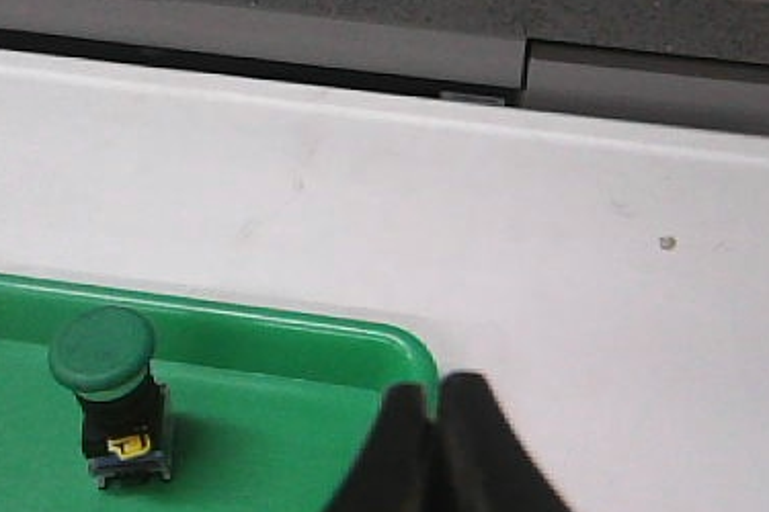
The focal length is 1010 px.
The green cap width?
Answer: Approx. 1.4 inches.
